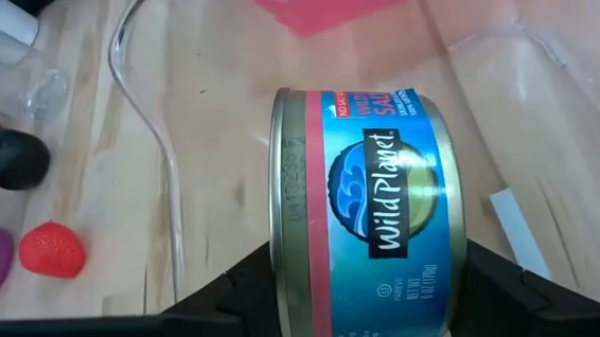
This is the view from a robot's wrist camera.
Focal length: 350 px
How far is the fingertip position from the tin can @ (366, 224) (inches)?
1.4 inches

